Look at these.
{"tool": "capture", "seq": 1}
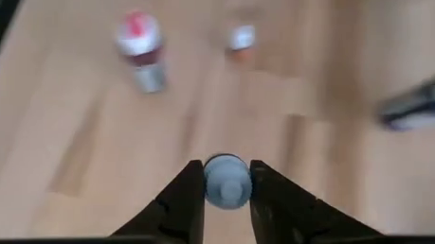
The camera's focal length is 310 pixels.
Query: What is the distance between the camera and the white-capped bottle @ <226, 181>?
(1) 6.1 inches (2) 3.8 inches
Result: (2)
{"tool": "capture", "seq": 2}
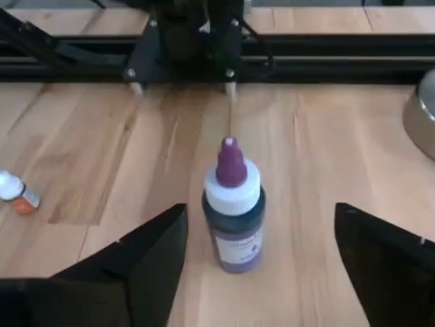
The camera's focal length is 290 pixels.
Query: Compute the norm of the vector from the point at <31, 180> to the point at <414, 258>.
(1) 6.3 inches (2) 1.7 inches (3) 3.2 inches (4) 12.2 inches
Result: (4)
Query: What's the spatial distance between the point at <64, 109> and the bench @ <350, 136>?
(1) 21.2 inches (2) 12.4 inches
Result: (2)
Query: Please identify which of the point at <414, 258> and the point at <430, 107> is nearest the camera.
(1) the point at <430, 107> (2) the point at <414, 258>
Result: (2)
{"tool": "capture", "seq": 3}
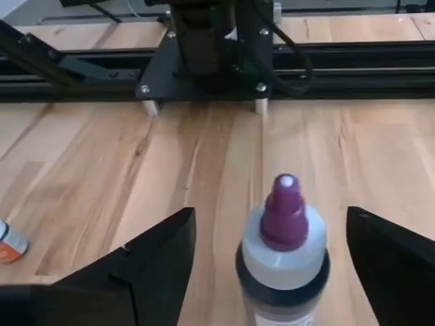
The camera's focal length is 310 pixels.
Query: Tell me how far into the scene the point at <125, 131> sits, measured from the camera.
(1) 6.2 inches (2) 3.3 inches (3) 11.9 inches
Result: (3)
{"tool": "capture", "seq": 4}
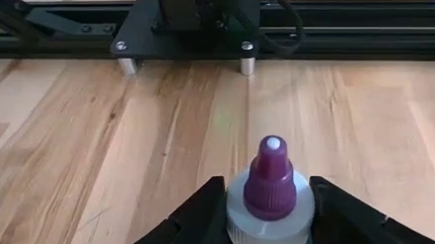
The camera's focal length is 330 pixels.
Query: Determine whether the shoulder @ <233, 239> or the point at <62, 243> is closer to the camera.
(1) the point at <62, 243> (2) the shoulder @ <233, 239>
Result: (2)
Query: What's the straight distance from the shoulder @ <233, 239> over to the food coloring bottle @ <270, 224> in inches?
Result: 0.5 inches
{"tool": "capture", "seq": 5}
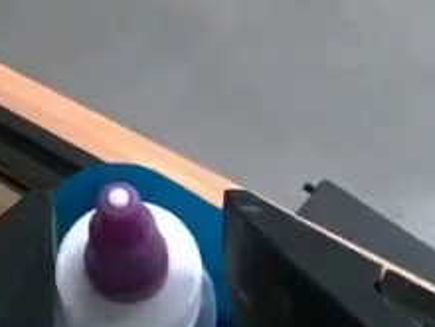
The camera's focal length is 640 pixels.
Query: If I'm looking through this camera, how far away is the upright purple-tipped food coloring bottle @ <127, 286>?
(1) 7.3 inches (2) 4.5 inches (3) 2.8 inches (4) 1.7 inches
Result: (2)
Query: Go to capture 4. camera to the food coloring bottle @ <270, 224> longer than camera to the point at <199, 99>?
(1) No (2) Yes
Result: (1)
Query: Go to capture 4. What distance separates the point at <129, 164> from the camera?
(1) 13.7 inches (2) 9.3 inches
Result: (2)
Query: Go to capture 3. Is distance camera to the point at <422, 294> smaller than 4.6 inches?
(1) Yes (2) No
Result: (1)
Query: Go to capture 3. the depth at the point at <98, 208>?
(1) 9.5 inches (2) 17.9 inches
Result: (1)
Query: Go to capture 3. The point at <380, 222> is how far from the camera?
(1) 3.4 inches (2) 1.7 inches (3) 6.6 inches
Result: (1)
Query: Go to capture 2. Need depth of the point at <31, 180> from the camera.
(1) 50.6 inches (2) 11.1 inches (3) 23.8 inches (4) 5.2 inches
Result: (2)
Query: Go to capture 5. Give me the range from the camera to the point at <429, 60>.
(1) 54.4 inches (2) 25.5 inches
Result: (1)
